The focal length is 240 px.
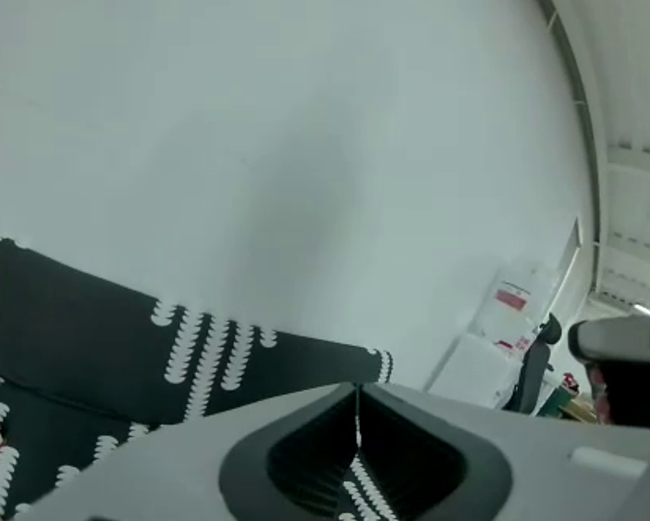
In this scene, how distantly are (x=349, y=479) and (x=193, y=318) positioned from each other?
0.610 meters

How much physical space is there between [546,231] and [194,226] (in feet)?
6.603

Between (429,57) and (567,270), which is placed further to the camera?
(567,270)

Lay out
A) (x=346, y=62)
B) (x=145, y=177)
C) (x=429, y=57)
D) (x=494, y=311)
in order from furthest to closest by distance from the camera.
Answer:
(x=494, y=311) → (x=429, y=57) → (x=346, y=62) → (x=145, y=177)

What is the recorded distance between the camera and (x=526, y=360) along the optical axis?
38.12 inches

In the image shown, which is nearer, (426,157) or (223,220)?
(223,220)

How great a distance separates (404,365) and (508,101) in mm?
1310

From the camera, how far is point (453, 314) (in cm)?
101.8

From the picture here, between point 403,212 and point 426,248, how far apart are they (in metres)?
0.188

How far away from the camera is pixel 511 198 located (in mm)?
972

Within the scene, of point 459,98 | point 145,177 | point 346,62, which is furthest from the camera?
point 459,98

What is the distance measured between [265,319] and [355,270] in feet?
0.981

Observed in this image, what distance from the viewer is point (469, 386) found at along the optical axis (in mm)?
943

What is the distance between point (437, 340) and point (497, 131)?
99.9 cm

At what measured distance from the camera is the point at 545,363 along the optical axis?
110.6 centimetres

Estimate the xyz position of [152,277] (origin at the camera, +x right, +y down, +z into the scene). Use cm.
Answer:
(-39.9, 3.5, 49.9)

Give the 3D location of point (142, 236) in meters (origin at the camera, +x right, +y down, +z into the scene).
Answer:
(-0.400, -0.055, 0.467)

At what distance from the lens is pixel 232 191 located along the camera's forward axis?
0.524 m

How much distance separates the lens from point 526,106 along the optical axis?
83.7cm

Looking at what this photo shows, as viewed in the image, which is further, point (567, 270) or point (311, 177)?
point (567, 270)

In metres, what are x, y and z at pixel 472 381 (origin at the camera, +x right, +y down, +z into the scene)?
(0.698, 0.588, 0.938)

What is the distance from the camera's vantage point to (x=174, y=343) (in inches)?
19.47

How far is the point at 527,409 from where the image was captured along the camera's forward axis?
3.229ft
